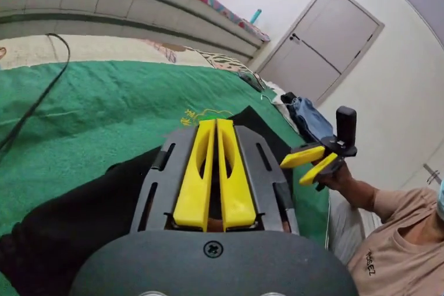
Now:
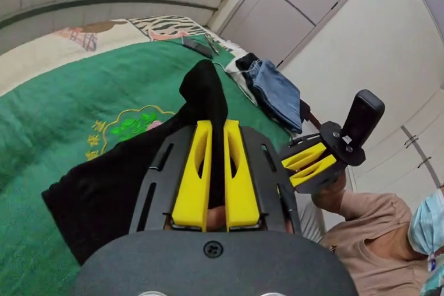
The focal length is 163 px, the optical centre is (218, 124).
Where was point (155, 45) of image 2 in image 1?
[220, 71]
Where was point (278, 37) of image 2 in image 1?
[307, 85]
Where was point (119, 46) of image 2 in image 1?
[194, 65]
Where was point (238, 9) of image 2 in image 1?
[272, 58]
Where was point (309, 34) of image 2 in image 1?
[335, 81]
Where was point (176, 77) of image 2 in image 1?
[240, 97]
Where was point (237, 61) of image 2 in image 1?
[281, 96]
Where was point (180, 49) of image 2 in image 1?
[238, 79]
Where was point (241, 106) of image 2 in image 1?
[288, 131]
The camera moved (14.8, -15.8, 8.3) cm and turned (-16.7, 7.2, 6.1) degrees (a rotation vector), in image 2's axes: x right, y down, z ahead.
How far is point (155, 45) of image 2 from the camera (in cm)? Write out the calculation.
Same point in image 1: (220, 71)
Lens distortion: too large to triangulate
Depth by eye ≈ 63.6 cm
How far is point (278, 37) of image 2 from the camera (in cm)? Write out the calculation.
Same point in image 1: (307, 85)
Lens distortion: too large to triangulate
Depth by eye ≈ 233.5 cm
